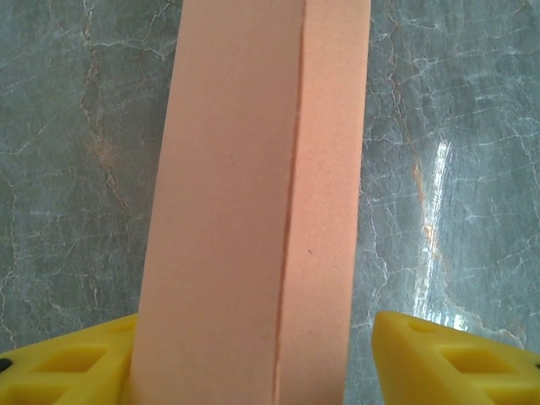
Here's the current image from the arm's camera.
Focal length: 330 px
### Work out how far the surface at (63, 54) is from the camera's viewpoint.
A. 10.8 centimeters
B. 18.0 centimeters
B

### Judging from the image, how far is the surface at (521, 249) from the surface at (63, 54)?
A. 44.7 centimeters
B. 27.0 centimeters
B

### Camera distance of the surface at (252, 336)?
A. 2.2 centimeters
B. 1.4 centimeters
C. 5.5 centimeters
D. 3.5 centimeters
C

